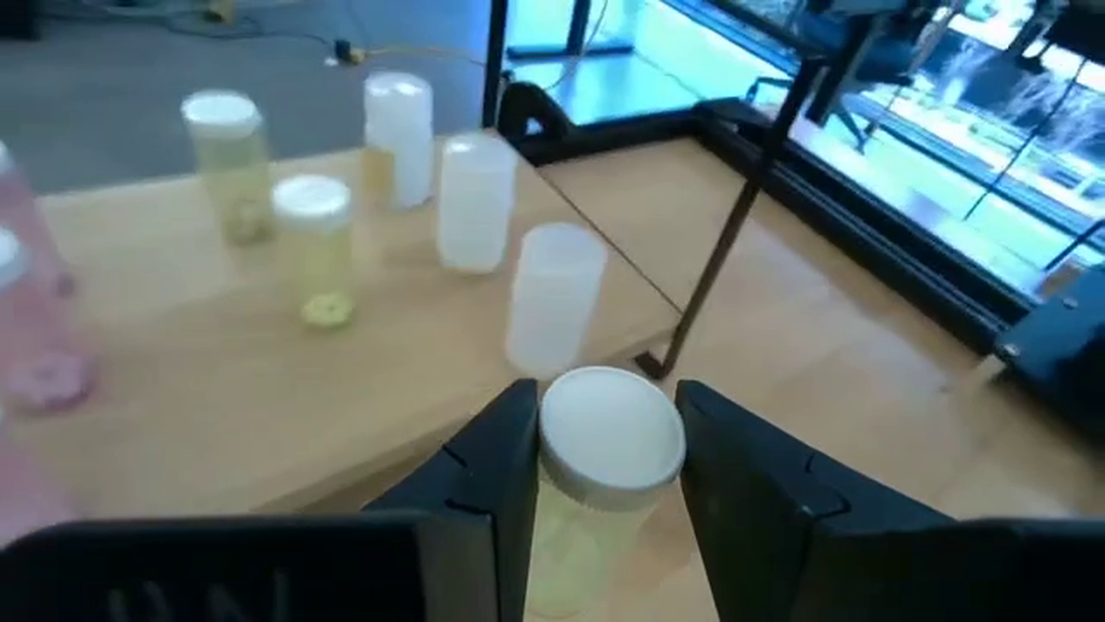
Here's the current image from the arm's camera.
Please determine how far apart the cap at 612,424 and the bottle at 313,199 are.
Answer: 15.2 cm.
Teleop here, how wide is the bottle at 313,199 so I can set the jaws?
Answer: 2.5 cm.
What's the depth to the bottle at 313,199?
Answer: 19.8 cm.
